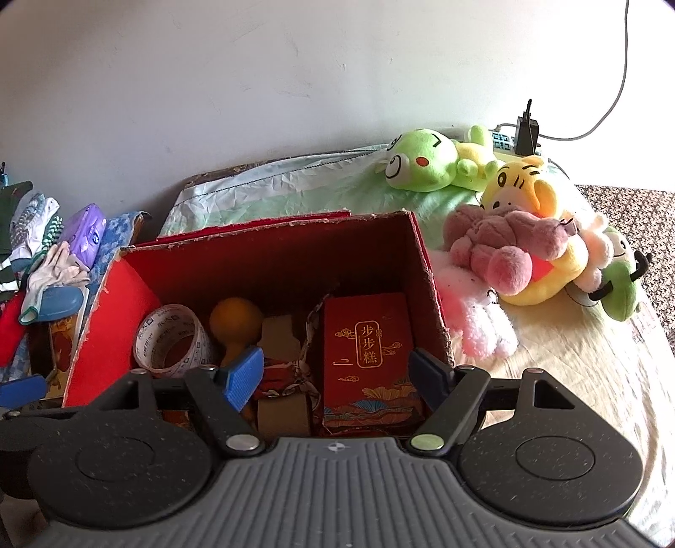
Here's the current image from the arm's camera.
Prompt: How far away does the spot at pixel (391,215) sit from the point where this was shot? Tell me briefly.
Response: 25.7 centimetres.

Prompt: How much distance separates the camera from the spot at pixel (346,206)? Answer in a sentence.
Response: It's about 46.5 centimetres away.

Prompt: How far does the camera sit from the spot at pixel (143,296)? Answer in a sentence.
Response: I'd estimate 30.4 centimetres.

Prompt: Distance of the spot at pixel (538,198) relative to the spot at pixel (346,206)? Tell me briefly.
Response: Straight line: 27.2 centimetres.

